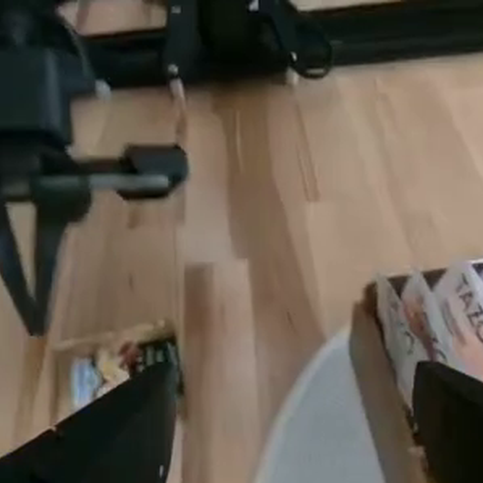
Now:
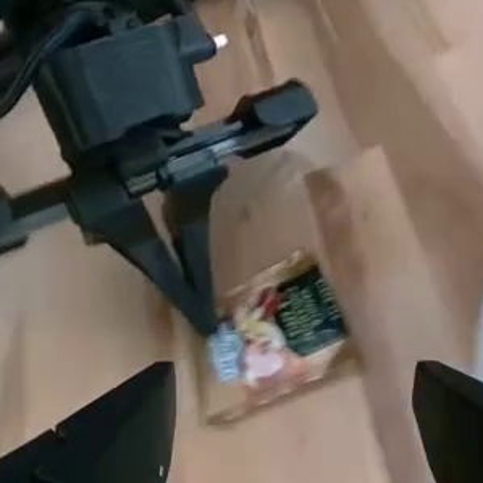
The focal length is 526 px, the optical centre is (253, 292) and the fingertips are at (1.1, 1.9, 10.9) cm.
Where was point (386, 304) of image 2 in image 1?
[218, 381]
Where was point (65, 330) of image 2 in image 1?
out of view
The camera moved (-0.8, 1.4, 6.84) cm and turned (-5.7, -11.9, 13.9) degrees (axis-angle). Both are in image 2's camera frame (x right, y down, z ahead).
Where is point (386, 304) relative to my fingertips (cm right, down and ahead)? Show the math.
Match in image 1: (218, 381)
Lens distortion: small
With the camera's turn undone = (218, 381) rotated by (5.7, 11.9, -13.9) degrees = (343, 321)
Shift in x = 343 - 386 = -43 px
Pixels from centre = 343 - 253 = 90 px
Depth = (focal length · move right - pixels from centre · move ahead) / shift = (526 · (-0.8) - 90 · 6.84) / (-43) = (-420.8 - 615.6) / (-43) = -1036.4 / (-43) = 24.1 cm
Right of the camera = (x - centre x) · depth / focal length = (386 - 253) · 24.1 / 526 = 6.1 cm
Down from the camera = (y - centre y) · depth / focal length = (304 - 292) · 24.1 / 526 = 0.5 cm
From the fingertips = (right, down, depth) - fingertips = (6.1, 0.5, 24.1) - (1.1, 1.9, 10.9) = (5.0, -1.4, 13.2) cm
Between the fingers? no
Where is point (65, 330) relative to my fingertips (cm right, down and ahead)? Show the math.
Match in image 1: out of view, so can't triangulate
Estimated depth ≈ 31.2 cm
Right of the camera = (x - centre x) · depth / focal length = (65 - 253) · 31.2 / 526 = -11.2 cm
Down from the camera = (y - centre y) · depth / focal length = (330 - 292) · 31.2 / 526 = 2.3 cm
From the fingertips = (right, down, depth) - fingertips = (-11.2, 2.3, 31.2) - (1.1, 1.9, 10.9) = (-12.3, 0.4, 20.3) cm
Between the fingers? no
